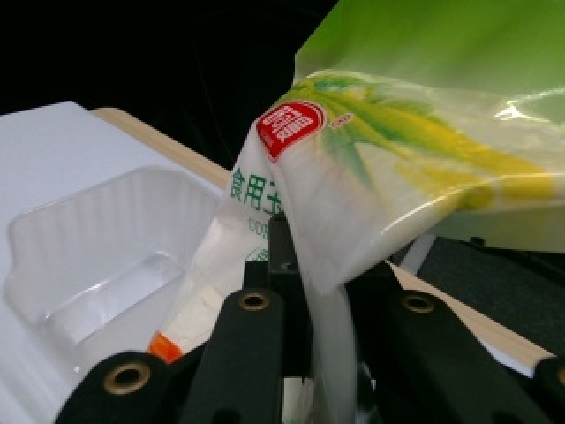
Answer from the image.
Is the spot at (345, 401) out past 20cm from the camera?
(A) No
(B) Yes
A
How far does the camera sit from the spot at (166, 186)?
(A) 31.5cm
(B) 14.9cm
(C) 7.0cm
A
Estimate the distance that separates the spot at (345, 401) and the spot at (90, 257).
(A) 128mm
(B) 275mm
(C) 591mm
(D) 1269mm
B
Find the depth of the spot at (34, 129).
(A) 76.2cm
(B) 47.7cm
B
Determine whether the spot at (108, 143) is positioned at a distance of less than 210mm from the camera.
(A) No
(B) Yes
A
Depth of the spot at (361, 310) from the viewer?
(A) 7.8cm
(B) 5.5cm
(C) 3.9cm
A
